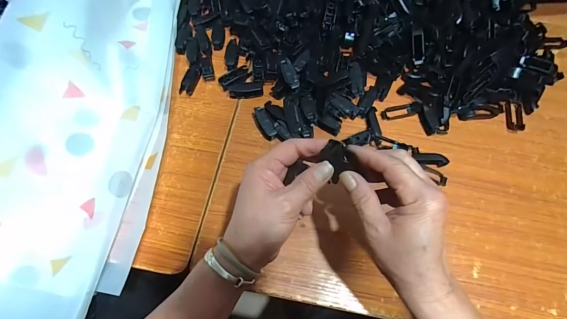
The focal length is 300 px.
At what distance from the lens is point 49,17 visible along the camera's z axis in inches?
15.44

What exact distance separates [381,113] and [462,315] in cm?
27.7

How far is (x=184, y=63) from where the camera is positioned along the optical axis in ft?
1.552

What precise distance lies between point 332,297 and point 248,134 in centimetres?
23.4

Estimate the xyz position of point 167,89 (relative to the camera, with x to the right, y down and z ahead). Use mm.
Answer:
(-166, -100, 441)

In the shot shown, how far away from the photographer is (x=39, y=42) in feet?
1.272

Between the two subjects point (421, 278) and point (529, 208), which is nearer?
point (421, 278)

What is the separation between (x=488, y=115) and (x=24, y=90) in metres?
0.616

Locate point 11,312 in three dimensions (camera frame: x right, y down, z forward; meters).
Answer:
(-0.288, 0.163, 0.322)

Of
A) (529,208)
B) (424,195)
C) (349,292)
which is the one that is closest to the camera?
(424,195)

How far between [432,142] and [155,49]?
42.5 centimetres

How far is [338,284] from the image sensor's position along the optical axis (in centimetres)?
34.1

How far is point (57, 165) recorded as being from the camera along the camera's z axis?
385mm

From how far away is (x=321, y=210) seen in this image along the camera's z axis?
37.7cm

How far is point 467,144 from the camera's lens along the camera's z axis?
1.344 feet

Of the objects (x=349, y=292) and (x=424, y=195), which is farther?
(x=349, y=292)

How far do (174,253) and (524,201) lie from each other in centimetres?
44.7

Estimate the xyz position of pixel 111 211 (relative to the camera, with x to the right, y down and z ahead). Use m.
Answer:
(-0.199, 0.060, 0.354)

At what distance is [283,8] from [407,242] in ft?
1.234

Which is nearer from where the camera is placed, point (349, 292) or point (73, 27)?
point (349, 292)

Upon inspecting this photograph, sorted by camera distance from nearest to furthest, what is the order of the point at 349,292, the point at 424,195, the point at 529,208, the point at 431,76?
the point at 424,195 < the point at 349,292 < the point at 529,208 < the point at 431,76

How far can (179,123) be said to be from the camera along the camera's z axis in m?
0.427

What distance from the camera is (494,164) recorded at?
39.8 cm
